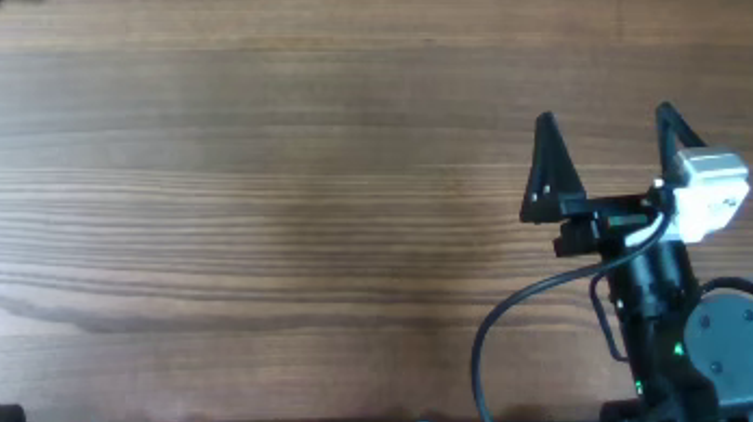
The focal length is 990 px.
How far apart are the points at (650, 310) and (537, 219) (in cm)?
9.5
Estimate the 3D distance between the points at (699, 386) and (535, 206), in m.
0.167
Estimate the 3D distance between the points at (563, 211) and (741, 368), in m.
0.145
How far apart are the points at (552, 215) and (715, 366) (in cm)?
14.3
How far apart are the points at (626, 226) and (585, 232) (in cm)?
2.7
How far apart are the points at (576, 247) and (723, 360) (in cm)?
13.5
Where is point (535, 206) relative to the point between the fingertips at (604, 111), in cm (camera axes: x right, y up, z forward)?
-5.8, -6.9, -2.3
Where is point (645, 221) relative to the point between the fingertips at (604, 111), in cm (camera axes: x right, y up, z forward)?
0.6, -7.5, -6.5
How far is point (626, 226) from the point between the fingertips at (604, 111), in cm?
10.2
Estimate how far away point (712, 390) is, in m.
0.579
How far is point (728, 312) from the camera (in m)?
0.592
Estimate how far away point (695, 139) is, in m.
0.720
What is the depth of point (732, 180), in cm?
69.7
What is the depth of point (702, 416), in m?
0.597
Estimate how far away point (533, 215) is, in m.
0.710
